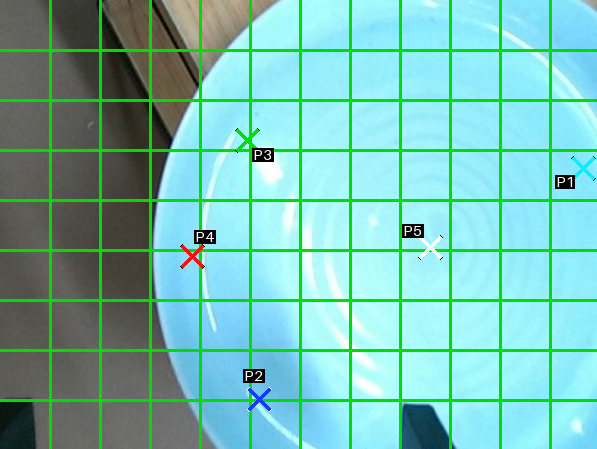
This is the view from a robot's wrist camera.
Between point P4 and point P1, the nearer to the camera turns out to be point P4.
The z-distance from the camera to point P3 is 7 in.
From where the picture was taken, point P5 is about 8 in away.
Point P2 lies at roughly 8 in from the camera.
